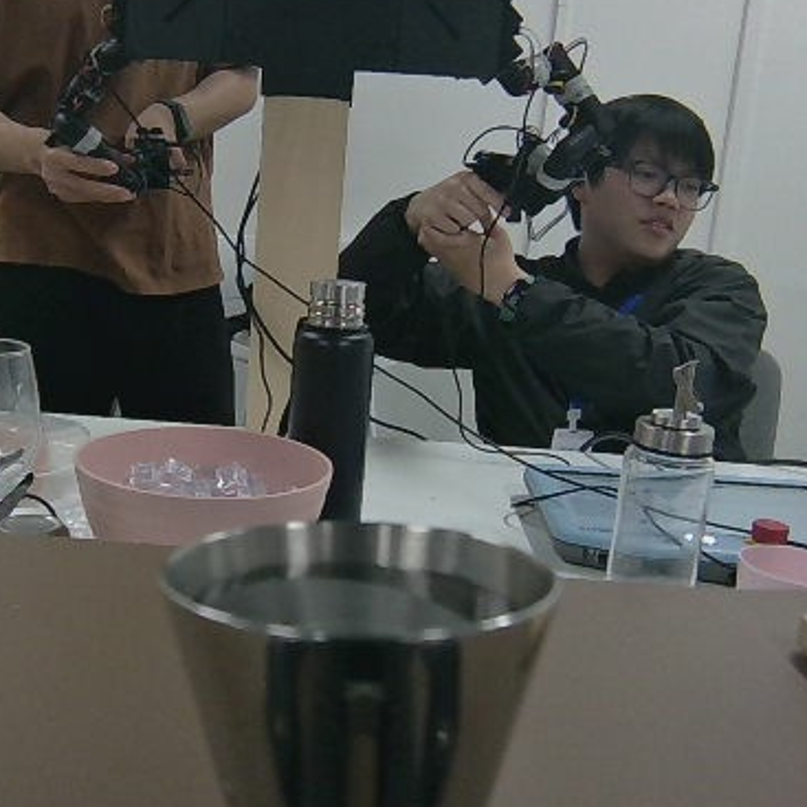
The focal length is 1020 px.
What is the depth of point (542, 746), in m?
0.40
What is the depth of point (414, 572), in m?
0.27
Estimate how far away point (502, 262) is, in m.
1.29
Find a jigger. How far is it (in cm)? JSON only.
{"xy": [359, 711], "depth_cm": 19.1}
